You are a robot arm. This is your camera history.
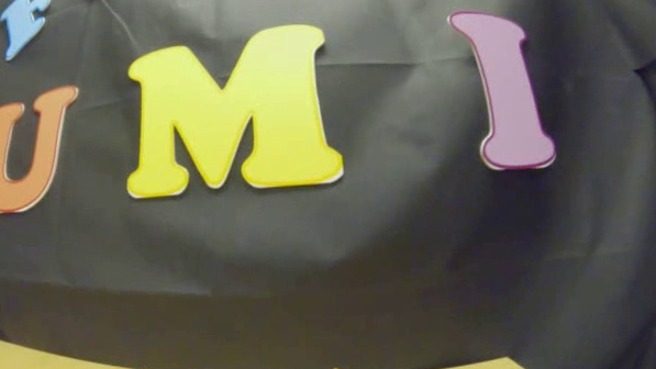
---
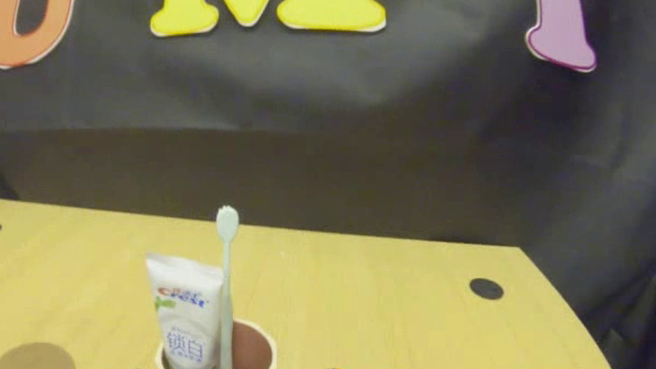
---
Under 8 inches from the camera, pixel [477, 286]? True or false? False.
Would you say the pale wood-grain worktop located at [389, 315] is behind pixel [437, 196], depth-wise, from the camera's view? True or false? False.
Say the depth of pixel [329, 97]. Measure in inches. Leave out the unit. 18.9
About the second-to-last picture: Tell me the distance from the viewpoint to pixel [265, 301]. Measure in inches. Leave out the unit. 19.2
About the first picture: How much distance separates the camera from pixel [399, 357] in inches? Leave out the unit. 19.5
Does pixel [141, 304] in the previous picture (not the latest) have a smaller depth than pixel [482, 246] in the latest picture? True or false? True.
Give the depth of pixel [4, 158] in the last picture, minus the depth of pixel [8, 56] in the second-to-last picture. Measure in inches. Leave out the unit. -3.1
